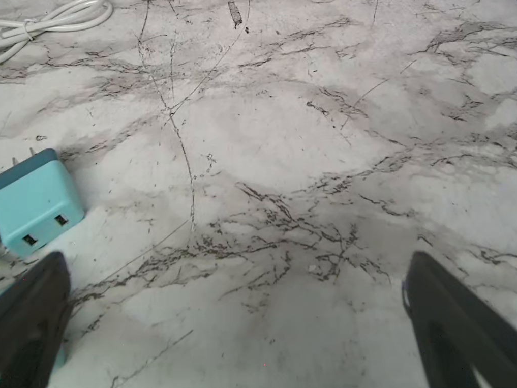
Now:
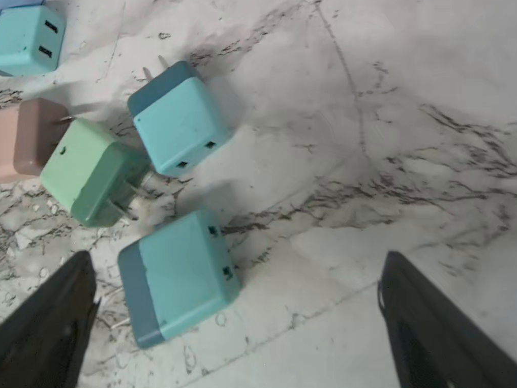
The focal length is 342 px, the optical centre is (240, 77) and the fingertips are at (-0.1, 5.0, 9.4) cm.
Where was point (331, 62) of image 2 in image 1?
[176, 155]
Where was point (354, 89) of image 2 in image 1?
[190, 174]
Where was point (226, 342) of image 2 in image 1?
out of view
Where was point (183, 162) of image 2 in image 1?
[31, 238]
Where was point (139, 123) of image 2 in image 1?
out of view
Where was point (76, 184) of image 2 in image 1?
out of view
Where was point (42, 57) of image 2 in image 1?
out of view
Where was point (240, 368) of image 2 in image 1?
out of view
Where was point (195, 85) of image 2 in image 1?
[57, 165]
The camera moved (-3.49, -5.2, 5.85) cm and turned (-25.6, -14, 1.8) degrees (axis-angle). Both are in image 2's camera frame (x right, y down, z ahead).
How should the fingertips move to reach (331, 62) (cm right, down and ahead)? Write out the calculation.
Same point in image 1: (176, 155)
Lens distortion: small
With the camera's turn undone = (176, 155) rotated by (25.6, 14, -1.8) degrees = (262, -1)
Parallax in x = 262 − 331 = -69 px
Pixels from centre = 262 − 240 = 22 px
Depth = (focal length × move right − pixels from centre × move ahead) / parallax = (342 × (-3.49) − 22 × 5.85) / (-69) = (-1193.58 − 128.7) / (-69) = -1322.28 / (-69) = 19.2 cm
Right of the camera = (x − centre x) × depth / focal length = (331 − 240) × 19.2 / 342 = 5.1 cm
Down from the camera = (y − centre y) × depth / focal length = (62 − 77) × 19.2 / 342 = -0.8 cm
Offset = (right, down, depth) − fingertips = (5.1, -0.8, 19.2) − (-0.1, 5.0, 9.4) = (5.2, -5.8, 9.8) cm
Between the fingers? no
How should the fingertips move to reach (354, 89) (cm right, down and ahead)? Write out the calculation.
Same point in image 1: (190, 174)
Lens distortion: small
With the camera's turn undone = (190, 174) rotated by (25.6, 14, -1.8) degrees = (276, 17)
Parallax in x = 276 − 354 = -78 px
Pixels from centre = 276 − 240 = 36 px
Depth = (focal length × move right − pixels from centre × move ahead) / parallax = (342 × (-3.49) − 36 × 5.85) / (-78) = (-1193.58 − 210.6) / (-78) = -1404.18 / (-78) = 18.0 cm
Right of the camera = (x − centre x) × depth / focal length = (354 − 240) × 18.0 / 342 = 6.0 cm
Down from the camera = (y − centre y) × depth / focal length = (89 − 77) × 18.0 / 342 = 0.6 cm
Offset = (right, down, depth) − fingertips = (6.0, 0.6, 18.0) − (-0.1, 5.0, 9.4) = (6.1, -4.4, 8.6) cm
Between the fingers? no
